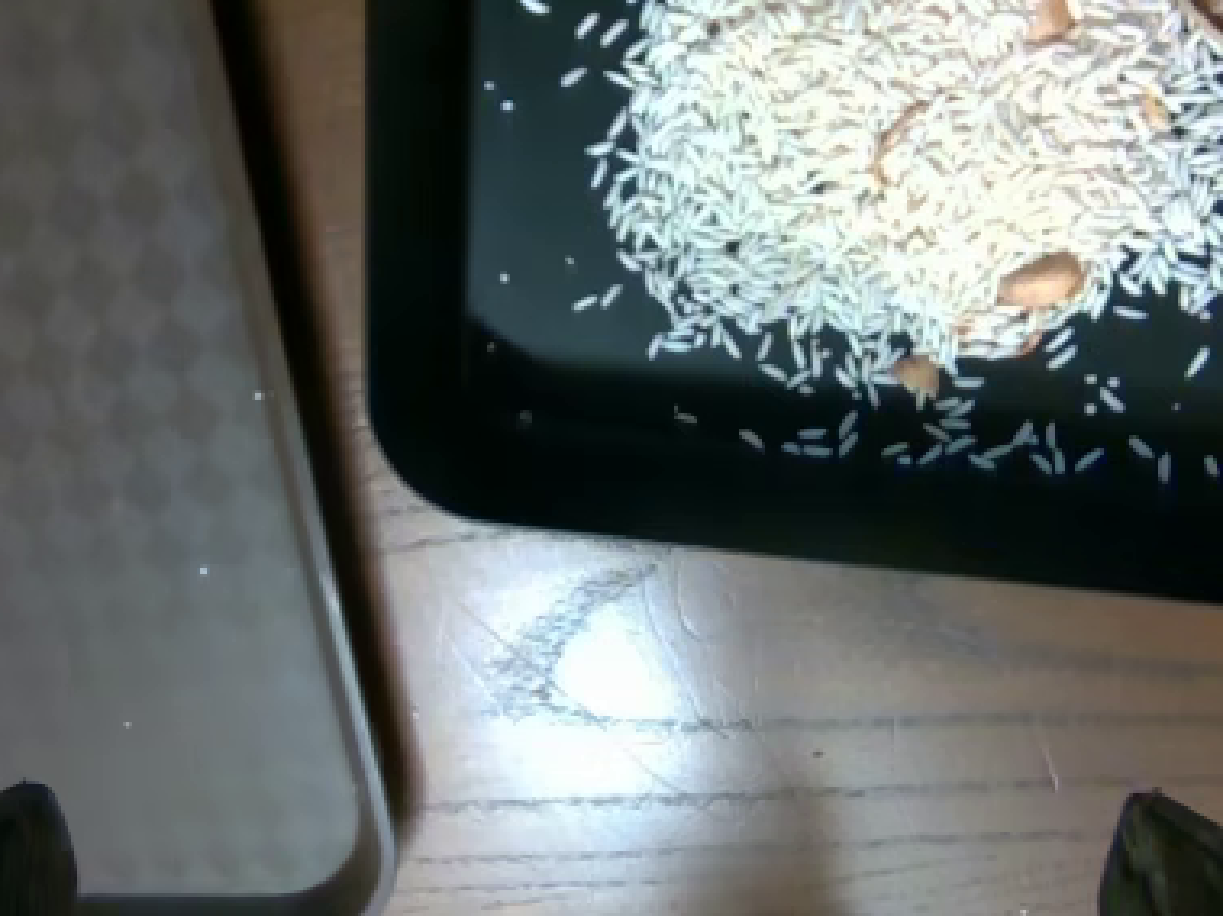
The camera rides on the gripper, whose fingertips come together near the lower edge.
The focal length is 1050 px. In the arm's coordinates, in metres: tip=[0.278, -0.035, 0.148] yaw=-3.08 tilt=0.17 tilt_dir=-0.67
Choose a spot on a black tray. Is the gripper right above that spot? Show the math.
Black tray: pixel (524, 401)
Going straight down, the gripper lands at: (667, 438)
Error right in the picture: about -0.034 m
Error up in the picture: about 0.008 m
Picture right, in the arm's axes = (cos(yaw), sin(yaw)) = (cos(-3.08), sin(-3.08)) = (-0.998, -0.062)
Picture up, in the arm's axes = (-sin(yaw), cos(yaw)) = (0.062, -0.998)
Move = error right * picture right + error up * picture up = -0.034 * (-0.998, -0.062) + 0.008 * (0.062, -0.998) = (0.034, -0.006) m
Target = tip + move = (0.278, -0.035) + (0.034, -0.006) = (0.312, -0.041) m
Length of the move = sqrt(0.034^2 + (-0.006)^2) = 0.035 m
Lined up (within 0.02 m)? 0.035 >= 0.02, so no
